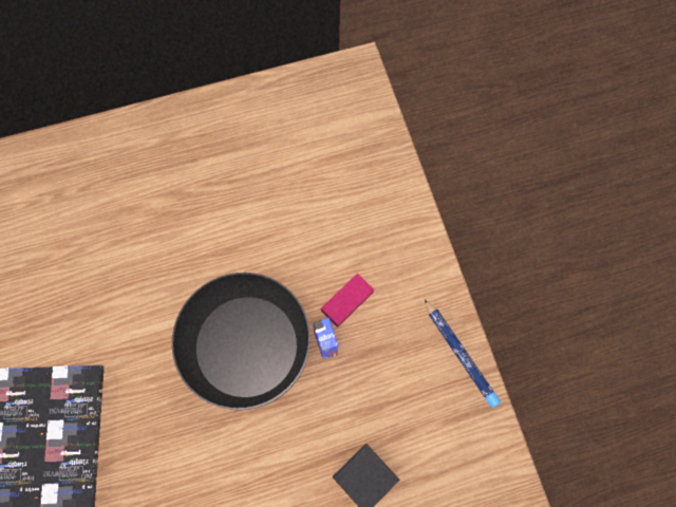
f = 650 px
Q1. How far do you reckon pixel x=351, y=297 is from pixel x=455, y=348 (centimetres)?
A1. 12.8 cm

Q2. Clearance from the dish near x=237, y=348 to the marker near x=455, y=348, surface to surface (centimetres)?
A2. 13.7 cm

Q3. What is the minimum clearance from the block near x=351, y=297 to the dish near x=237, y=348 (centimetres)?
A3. 2.4 cm

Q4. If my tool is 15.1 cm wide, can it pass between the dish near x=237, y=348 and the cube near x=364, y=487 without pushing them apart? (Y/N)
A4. N

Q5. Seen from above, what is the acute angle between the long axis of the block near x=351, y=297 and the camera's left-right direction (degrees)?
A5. 45°

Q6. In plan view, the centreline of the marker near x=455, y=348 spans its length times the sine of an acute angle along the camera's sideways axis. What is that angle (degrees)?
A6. 35°

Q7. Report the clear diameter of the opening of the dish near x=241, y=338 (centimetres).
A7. 14.0 cm

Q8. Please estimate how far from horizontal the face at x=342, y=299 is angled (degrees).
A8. 0°

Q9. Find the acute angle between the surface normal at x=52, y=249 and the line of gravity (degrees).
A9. 0°

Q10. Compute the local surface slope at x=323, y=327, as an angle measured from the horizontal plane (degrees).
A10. 0°

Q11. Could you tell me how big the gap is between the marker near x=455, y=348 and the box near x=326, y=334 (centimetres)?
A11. 11.1 cm

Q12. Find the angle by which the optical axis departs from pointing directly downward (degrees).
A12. 17°

